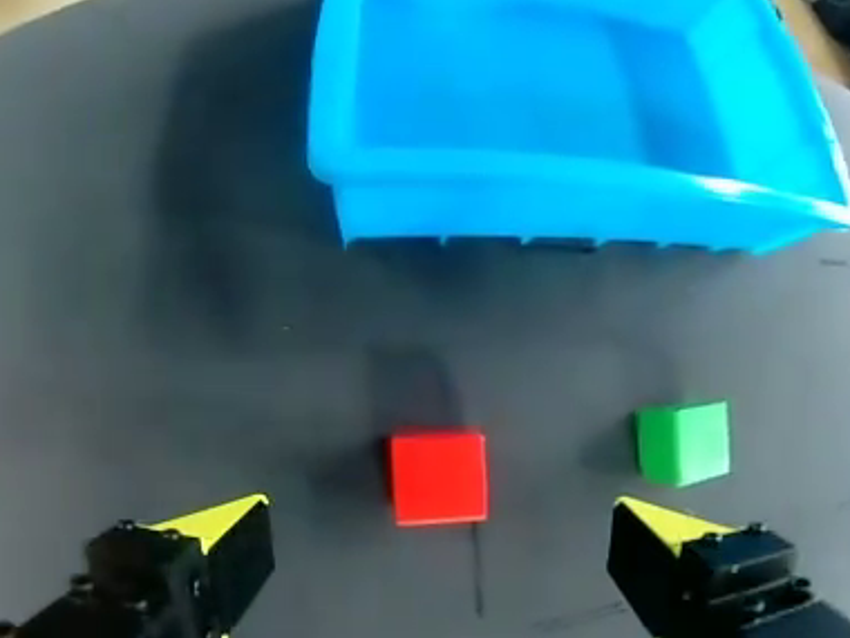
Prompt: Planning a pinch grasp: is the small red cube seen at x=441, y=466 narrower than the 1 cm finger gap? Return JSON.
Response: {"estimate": false}

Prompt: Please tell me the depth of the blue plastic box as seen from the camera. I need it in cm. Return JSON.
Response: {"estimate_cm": 20.4}

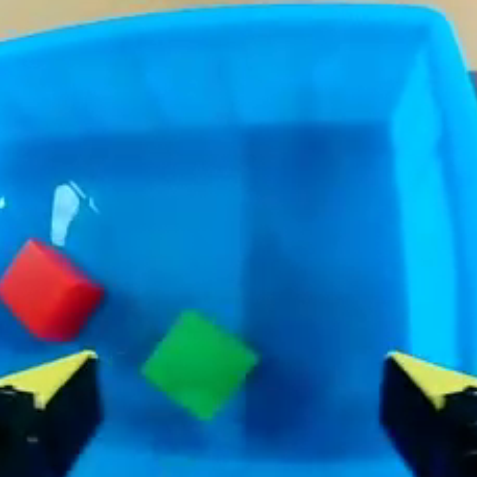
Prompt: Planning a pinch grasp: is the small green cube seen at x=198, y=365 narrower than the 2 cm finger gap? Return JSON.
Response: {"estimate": false}

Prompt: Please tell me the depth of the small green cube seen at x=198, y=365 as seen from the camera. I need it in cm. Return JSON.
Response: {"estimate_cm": 15.0}

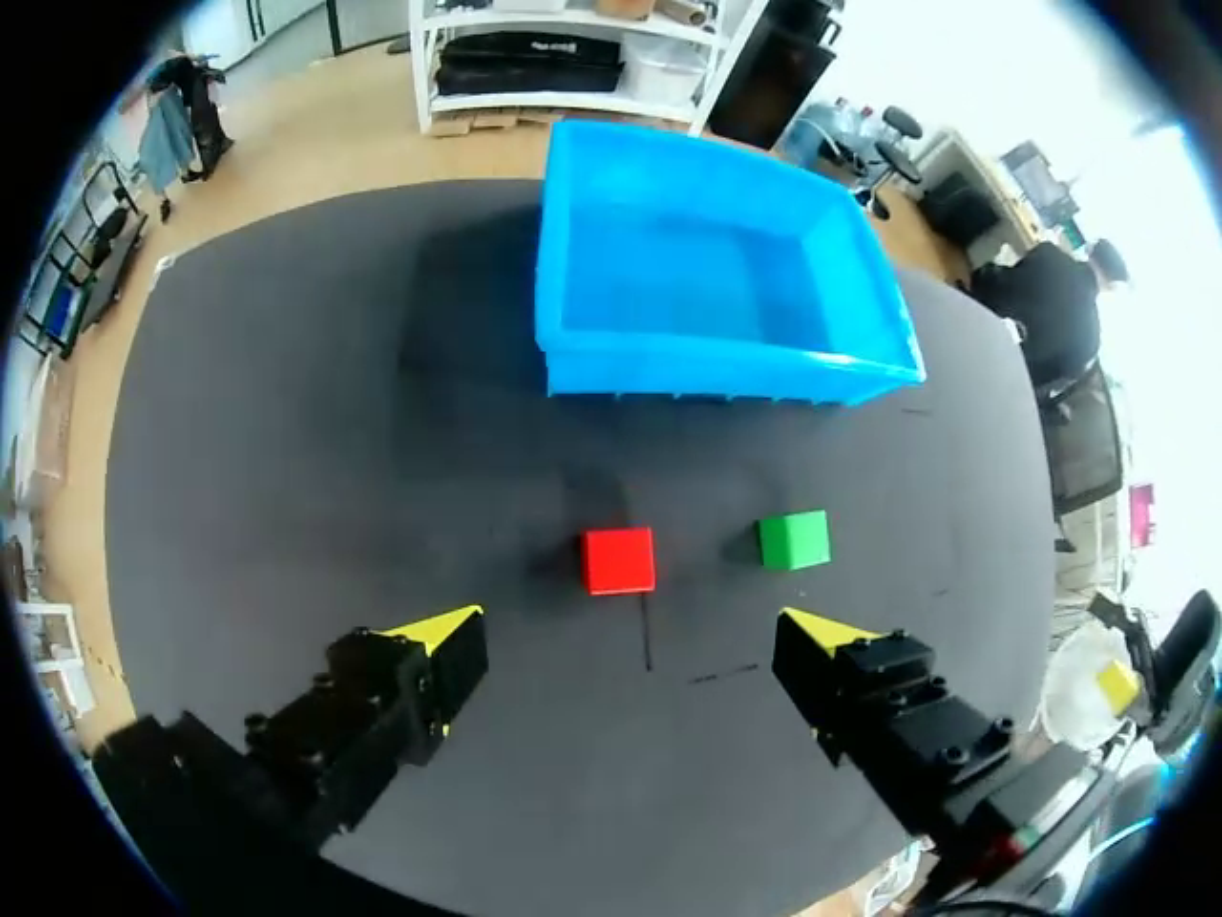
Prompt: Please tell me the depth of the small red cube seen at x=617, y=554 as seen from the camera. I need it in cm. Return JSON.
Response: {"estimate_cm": 18.1}

